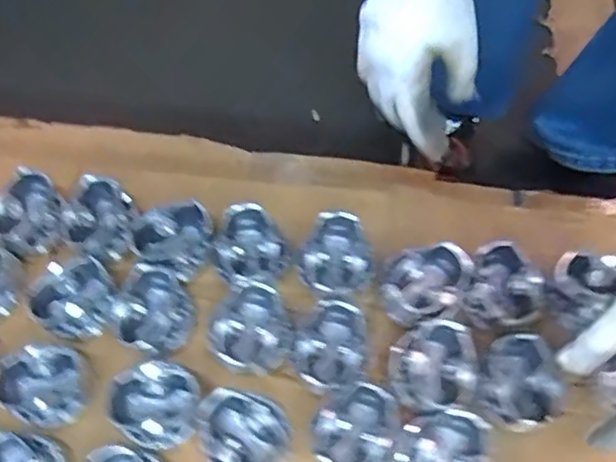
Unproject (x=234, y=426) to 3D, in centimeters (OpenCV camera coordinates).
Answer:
(-6.2, 16.5, 52.9)

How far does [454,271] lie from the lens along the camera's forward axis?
592 millimetres

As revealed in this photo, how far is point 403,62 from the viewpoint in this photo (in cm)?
45.8

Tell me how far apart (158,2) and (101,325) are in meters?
1.350

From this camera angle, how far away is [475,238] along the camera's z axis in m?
0.672

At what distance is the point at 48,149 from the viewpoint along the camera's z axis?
743 millimetres

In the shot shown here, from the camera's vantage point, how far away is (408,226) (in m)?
0.666

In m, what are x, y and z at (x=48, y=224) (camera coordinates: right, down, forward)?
(-0.257, -0.006, 0.626)

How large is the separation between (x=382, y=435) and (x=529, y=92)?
2.279 ft

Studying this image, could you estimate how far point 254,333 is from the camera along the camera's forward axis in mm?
569

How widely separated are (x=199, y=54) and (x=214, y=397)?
1397 millimetres

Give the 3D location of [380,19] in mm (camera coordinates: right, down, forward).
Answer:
(51, -149, 466)

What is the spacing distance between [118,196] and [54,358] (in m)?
0.168

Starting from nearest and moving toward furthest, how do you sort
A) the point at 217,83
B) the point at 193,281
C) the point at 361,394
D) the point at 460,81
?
the point at 460,81
the point at 361,394
the point at 193,281
the point at 217,83

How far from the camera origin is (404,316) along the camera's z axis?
0.608 meters

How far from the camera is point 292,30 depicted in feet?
6.081

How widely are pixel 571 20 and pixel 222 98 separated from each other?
966 mm

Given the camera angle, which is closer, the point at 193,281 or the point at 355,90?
the point at 193,281

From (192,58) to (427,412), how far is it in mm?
1429

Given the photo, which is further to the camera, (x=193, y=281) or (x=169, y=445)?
(x=193, y=281)

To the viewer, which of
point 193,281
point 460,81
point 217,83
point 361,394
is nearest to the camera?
point 460,81

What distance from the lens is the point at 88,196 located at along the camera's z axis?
62.3 cm

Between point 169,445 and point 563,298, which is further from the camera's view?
point 563,298
